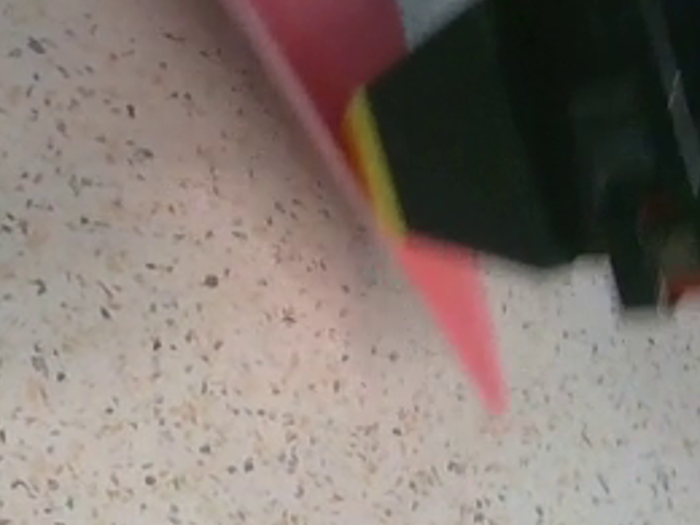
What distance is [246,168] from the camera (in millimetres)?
282

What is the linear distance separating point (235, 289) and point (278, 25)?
0.072m

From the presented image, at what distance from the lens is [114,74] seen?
0.264 metres

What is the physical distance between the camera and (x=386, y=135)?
0.233 m

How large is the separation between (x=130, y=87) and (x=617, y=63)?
129 mm

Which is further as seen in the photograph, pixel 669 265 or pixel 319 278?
pixel 319 278

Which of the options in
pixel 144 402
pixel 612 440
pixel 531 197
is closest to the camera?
pixel 531 197

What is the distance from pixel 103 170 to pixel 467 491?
0.441ft

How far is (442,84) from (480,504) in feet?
0.447

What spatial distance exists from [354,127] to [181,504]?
9.8cm

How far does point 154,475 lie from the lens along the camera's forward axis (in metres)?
0.250

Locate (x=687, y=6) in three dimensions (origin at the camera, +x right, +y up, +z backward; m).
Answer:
(0.059, 0.045, -0.192)

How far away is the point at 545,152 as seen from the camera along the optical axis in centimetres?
21.3

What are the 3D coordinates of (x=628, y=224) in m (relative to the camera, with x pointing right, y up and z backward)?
(0.049, 0.007, -0.196)

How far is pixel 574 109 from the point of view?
0.642ft

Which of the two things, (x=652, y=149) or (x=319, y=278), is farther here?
(x=319, y=278)

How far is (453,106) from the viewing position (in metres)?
0.219

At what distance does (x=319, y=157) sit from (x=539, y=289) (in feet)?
0.281

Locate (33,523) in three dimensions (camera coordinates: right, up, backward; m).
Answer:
(-0.070, -0.058, -0.231)

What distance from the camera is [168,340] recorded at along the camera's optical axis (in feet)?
0.850

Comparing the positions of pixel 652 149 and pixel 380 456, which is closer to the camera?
pixel 652 149

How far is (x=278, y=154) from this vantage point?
0.948 feet

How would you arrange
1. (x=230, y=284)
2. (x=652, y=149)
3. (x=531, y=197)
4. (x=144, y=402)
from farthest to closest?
(x=230, y=284) → (x=144, y=402) → (x=531, y=197) → (x=652, y=149)
